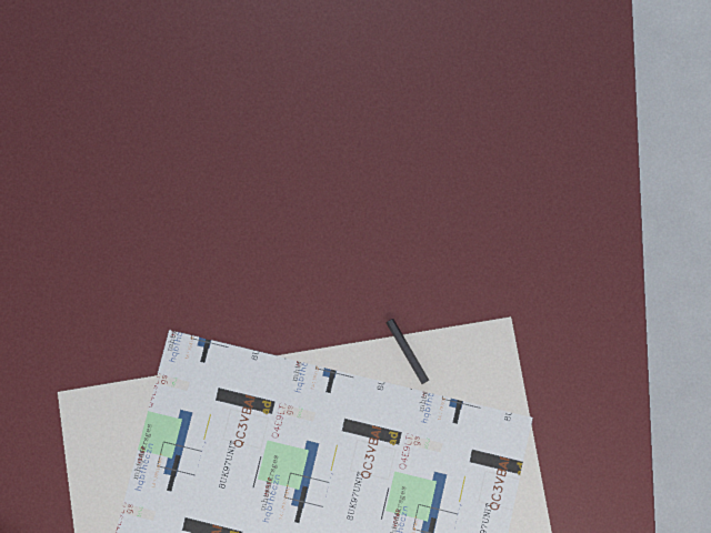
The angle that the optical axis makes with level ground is 82°.
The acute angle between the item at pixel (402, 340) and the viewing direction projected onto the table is 28°.
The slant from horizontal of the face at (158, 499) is 0°.
